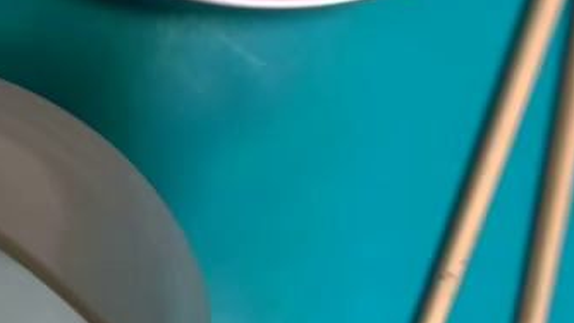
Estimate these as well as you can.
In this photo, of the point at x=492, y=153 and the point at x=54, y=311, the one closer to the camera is the point at x=54, y=311.
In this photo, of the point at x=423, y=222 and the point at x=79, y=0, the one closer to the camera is the point at x=79, y=0.
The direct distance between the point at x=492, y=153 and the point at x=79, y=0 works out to 119 mm.
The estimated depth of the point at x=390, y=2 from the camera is 153 mm.
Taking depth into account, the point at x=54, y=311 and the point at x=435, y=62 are 118 mm apart.
